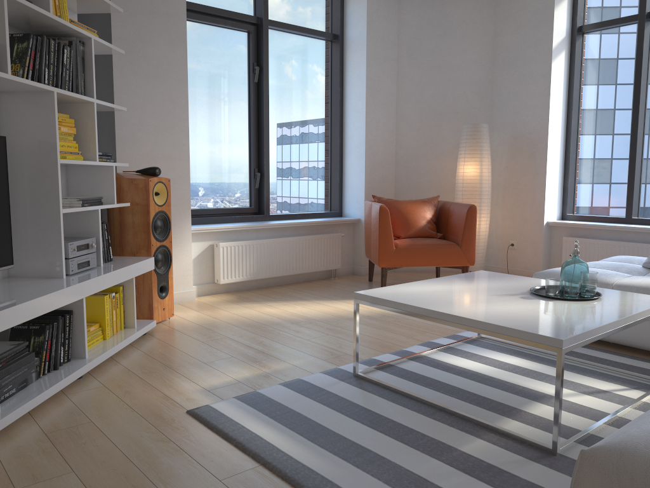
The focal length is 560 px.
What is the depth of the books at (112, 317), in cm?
336.7
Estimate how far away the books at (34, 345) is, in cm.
266.6
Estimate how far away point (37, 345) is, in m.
2.652
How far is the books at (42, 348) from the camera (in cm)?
272.9
